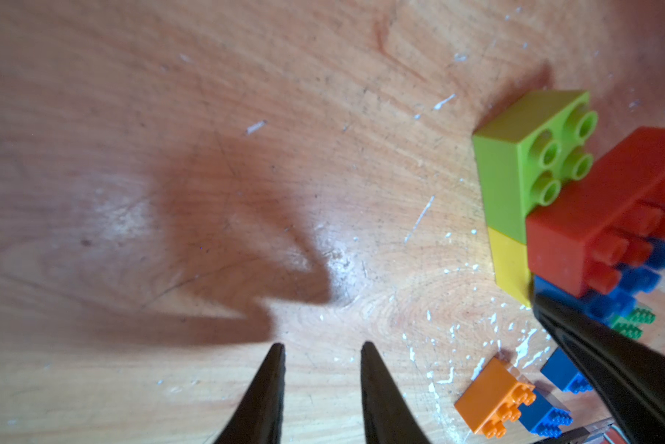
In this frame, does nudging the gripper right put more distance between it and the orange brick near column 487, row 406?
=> no
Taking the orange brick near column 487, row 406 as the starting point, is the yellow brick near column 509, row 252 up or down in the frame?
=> up
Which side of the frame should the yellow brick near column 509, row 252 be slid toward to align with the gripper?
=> left
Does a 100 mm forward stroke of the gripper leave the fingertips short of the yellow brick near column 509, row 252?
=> no
